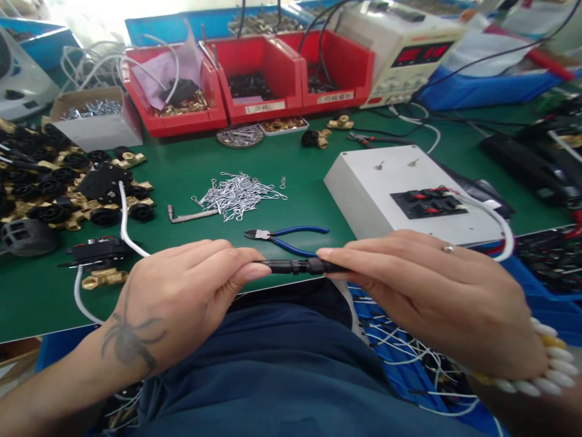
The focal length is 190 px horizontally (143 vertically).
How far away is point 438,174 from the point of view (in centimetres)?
31.3

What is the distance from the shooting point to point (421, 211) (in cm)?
26.1

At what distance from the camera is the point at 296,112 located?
43.9 cm

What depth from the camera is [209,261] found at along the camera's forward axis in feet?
0.328

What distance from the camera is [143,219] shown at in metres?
0.253

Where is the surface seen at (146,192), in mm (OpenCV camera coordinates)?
(-234, -58, 270)

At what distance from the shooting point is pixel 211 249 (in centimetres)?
11.2

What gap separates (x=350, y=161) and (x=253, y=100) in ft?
1.201

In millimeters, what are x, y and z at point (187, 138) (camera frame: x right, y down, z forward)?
(-235, -245, 406)

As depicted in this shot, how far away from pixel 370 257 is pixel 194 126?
0.432m

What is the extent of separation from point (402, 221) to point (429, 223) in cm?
2.8

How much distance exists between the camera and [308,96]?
429 mm

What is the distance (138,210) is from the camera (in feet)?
0.795

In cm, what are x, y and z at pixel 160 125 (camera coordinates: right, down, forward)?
(-24.6, -23.6, 32.7)

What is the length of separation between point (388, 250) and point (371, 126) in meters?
0.517

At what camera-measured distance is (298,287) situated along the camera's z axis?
0.354 m
